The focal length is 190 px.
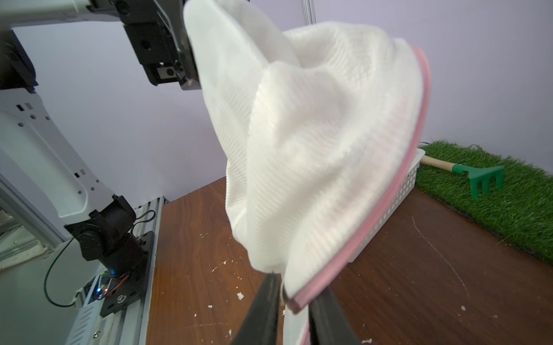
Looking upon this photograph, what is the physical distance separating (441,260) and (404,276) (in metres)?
0.062

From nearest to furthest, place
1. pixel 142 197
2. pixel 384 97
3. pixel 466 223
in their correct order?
pixel 384 97 → pixel 466 223 → pixel 142 197

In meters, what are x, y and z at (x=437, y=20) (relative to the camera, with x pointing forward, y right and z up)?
(0.413, 0.356, 0.315)

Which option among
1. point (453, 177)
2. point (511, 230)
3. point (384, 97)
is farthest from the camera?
point (453, 177)

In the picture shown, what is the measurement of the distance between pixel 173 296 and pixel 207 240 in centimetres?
12.6

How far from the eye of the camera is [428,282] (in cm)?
25.5

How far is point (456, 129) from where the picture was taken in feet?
1.504

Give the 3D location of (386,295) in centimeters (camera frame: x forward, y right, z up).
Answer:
(25.9, 15.1, -15.8)

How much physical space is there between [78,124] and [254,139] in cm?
76.5

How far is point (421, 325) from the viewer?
0.722 feet

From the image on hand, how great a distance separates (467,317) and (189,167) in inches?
30.33

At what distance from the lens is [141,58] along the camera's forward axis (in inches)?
7.02

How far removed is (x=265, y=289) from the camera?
7.7 centimetres

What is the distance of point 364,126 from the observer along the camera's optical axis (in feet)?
0.207

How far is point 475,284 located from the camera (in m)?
0.236

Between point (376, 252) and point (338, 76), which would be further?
point (376, 252)

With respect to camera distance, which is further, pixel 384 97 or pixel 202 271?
pixel 202 271

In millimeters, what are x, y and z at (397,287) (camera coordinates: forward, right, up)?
(262, 169, -151)

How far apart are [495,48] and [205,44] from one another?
54.2 cm

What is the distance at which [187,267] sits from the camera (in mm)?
421

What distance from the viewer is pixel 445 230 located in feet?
1.013

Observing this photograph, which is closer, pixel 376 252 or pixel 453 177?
pixel 376 252

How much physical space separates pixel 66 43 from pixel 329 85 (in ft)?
2.512
